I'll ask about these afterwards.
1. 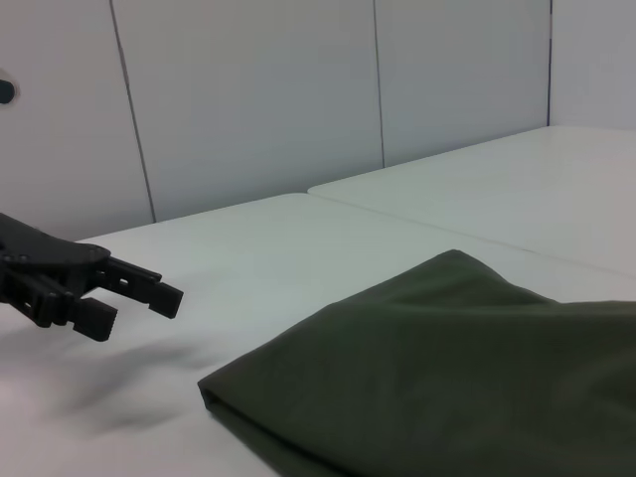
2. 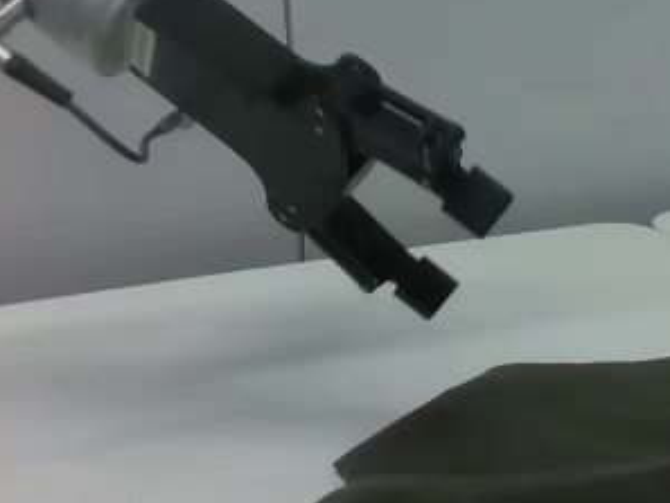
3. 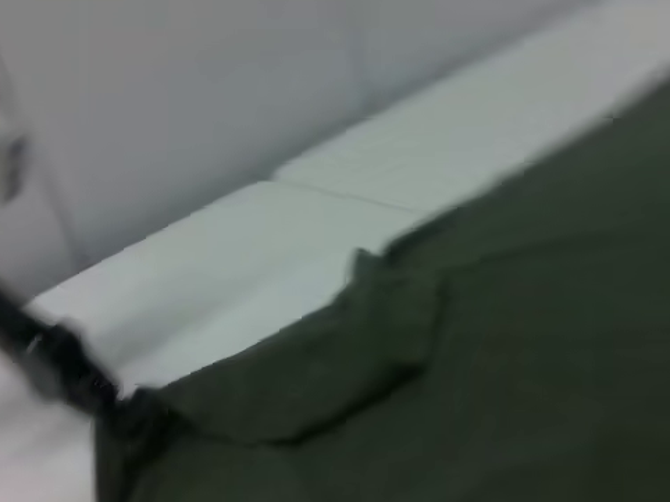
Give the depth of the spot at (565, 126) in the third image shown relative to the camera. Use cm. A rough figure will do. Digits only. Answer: 84
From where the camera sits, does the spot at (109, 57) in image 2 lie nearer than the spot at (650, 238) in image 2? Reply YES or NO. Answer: YES.
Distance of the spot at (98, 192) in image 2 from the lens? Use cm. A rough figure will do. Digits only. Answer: 83
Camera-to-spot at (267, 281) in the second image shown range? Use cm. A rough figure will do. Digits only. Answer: 80
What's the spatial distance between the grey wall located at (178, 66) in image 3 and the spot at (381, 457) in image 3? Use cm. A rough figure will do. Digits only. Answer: 61
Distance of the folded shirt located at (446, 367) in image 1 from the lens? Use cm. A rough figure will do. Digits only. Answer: 39
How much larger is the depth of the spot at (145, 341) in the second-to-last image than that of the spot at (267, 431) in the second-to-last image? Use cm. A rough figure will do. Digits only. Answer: 12
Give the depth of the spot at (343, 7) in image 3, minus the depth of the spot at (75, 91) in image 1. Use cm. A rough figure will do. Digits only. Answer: 26
